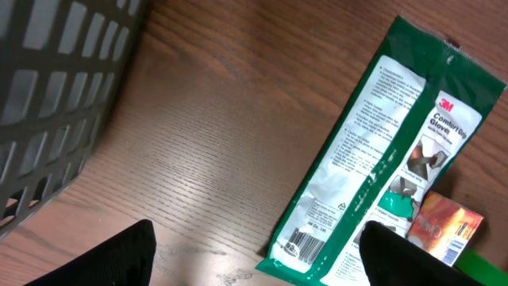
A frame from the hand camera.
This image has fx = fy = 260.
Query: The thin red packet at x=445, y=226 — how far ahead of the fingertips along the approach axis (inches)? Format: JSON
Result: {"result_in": 4.4}
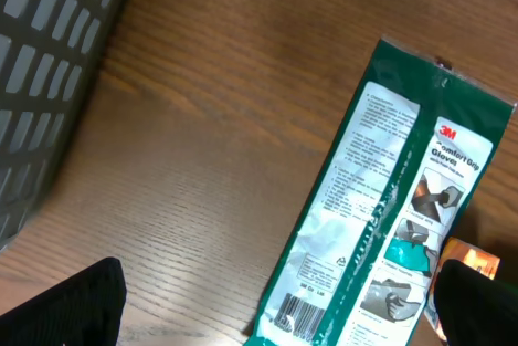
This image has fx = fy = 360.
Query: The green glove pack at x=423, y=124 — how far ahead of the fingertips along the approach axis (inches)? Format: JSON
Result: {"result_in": 8.7}
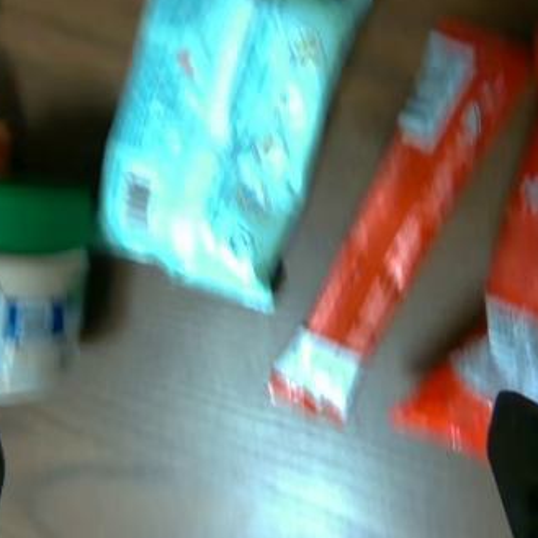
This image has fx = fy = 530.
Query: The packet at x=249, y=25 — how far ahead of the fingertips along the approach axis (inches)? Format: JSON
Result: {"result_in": 5.2}
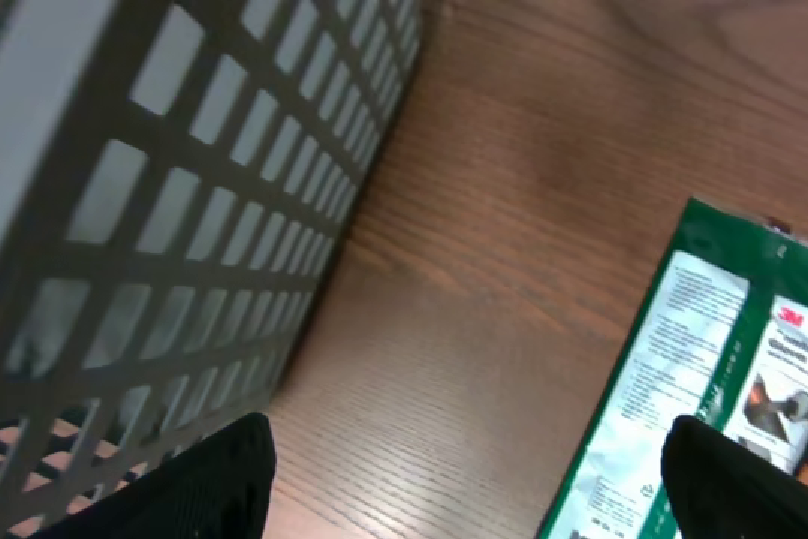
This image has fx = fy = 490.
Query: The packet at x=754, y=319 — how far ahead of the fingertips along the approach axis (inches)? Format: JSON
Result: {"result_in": 7.8}
